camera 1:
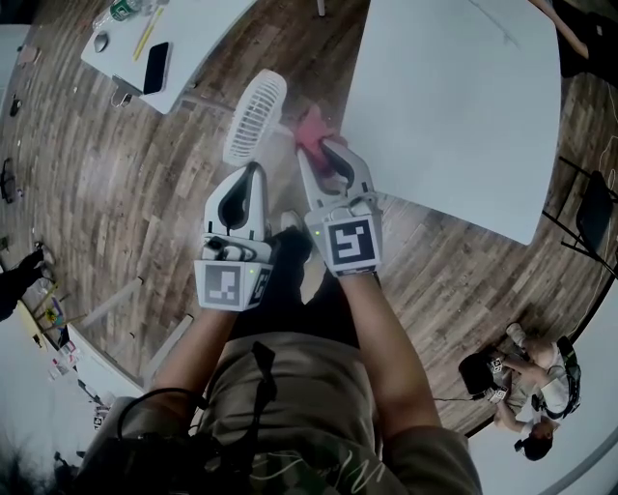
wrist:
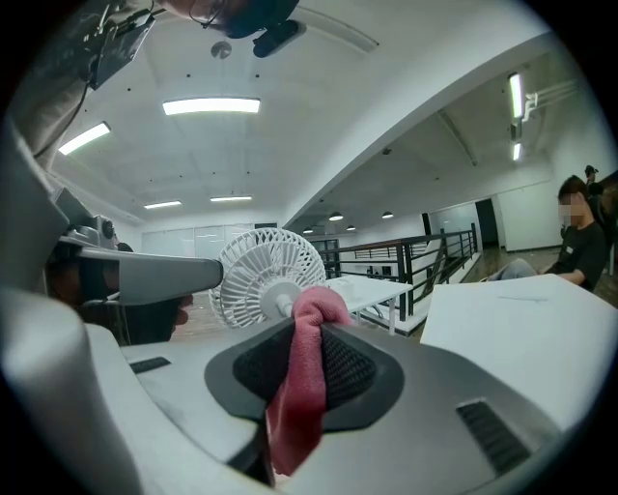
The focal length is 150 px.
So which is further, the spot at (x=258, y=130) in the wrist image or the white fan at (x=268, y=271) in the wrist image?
The spot at (x=258, y=130) in the wrist image

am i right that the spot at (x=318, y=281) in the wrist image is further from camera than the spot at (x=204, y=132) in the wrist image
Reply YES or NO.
NO

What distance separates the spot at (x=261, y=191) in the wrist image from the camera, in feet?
About 16.8 ft

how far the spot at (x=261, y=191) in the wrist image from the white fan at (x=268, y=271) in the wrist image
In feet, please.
About 18.5 ft

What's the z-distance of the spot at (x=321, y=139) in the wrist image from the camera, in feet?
About 7.6 ft

